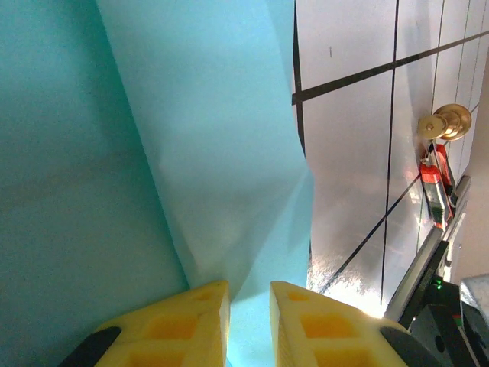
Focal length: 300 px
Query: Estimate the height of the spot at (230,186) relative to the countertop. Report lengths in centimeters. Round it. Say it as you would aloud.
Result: Zero centimetres
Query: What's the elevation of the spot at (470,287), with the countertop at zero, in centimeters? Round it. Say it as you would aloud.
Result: Six centimetres
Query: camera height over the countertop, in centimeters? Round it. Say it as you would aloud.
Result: Six centimetres
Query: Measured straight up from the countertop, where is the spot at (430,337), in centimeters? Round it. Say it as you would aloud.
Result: Five centimetres
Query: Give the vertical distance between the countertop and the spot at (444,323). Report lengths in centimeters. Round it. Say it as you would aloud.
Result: Five centimetres
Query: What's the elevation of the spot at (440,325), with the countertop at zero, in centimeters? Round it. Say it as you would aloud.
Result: Five centimetres
